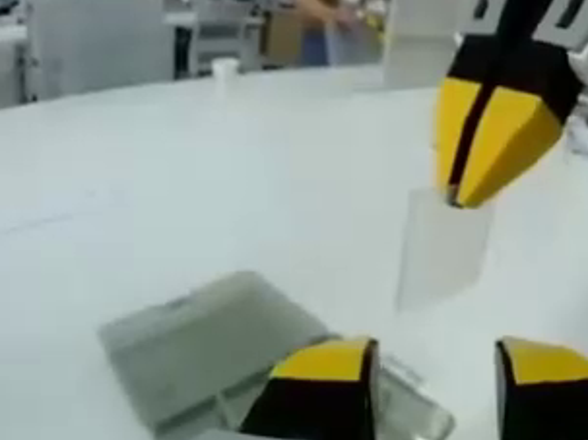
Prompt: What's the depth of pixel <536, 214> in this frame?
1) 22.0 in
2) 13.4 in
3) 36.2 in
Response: 1) 22.0 in

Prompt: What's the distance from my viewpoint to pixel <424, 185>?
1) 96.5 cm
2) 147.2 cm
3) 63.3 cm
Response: 3) 63.3 cm

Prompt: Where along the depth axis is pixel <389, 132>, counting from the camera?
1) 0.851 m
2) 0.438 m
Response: 1) 0.851 m

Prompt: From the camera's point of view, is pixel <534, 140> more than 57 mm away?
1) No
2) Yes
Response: 2) Yes

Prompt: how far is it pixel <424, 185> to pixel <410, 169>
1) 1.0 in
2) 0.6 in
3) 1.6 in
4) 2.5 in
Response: 4) 2.5 in

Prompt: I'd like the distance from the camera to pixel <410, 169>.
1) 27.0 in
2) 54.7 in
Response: 1) 27.0 in

